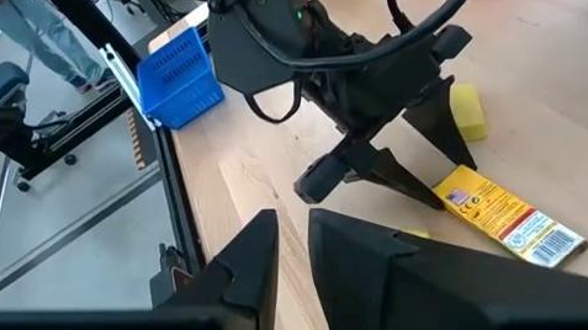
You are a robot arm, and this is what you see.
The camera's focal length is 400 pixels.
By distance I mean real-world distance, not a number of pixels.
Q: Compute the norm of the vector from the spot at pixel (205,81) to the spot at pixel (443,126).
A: About 31.8cm apart.
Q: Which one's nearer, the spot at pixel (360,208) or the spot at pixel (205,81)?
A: That would be the spot at pixel (360,208).
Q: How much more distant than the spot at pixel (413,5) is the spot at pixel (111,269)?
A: 118.3cm.
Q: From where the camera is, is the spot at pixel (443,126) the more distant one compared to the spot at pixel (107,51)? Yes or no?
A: No.
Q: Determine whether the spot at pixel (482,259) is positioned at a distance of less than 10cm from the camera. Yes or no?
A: Yes.
